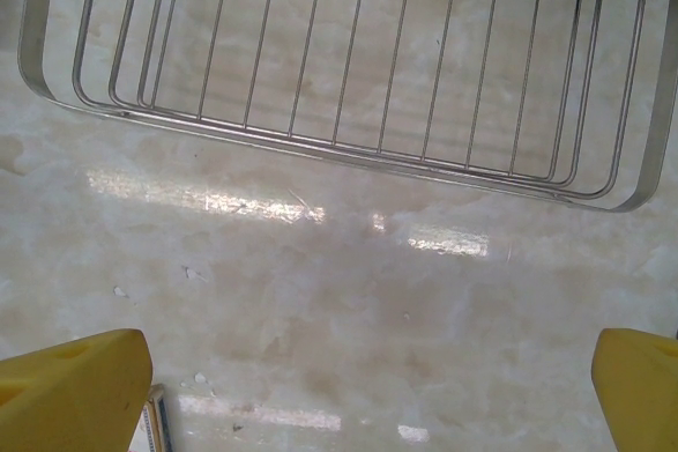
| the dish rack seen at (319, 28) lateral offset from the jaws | 3.6 cm left |
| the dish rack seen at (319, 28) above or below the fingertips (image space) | above |
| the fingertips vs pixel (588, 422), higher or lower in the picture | higher |
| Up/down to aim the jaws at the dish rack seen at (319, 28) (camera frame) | up |
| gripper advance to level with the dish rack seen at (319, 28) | 27.4 cm |
